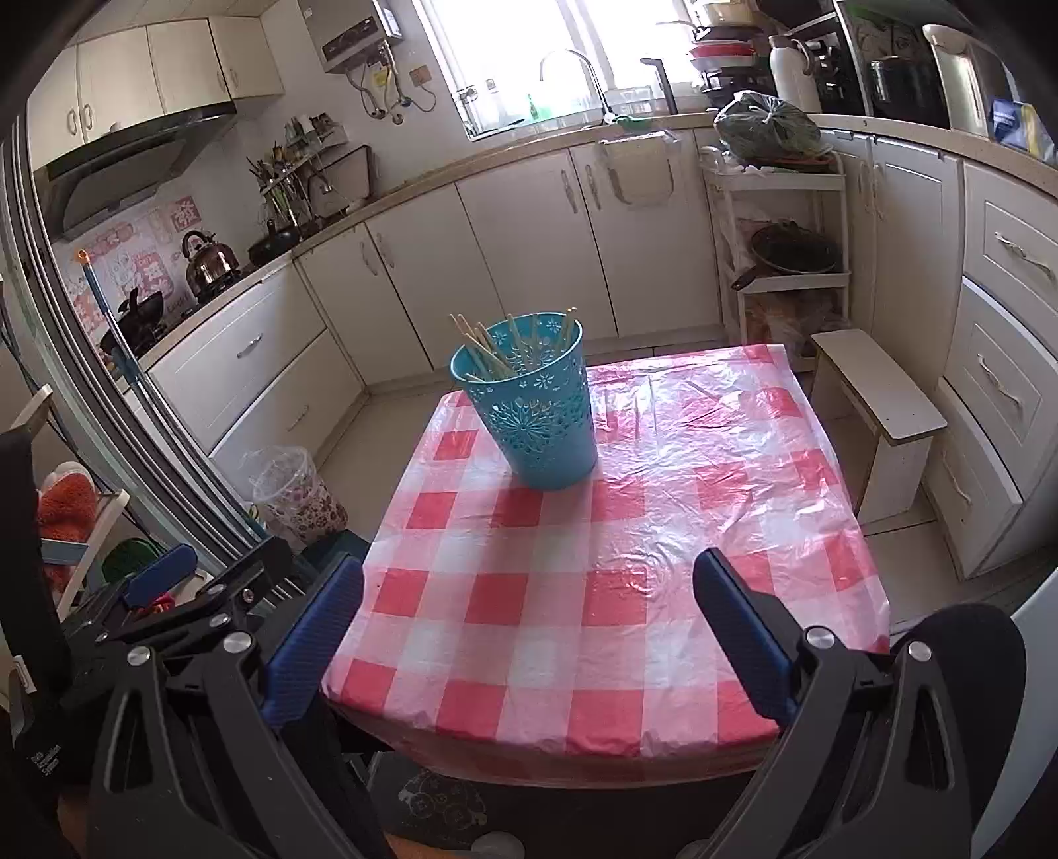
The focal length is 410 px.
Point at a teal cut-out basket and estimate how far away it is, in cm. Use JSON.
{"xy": [537, 413], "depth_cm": 37.0}
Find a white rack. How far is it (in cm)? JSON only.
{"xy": [780, 180], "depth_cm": 66.8}
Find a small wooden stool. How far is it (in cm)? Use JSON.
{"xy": [857, 377], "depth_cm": 62.4}
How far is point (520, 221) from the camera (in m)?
1.137
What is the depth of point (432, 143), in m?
1.403
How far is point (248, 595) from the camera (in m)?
0.116
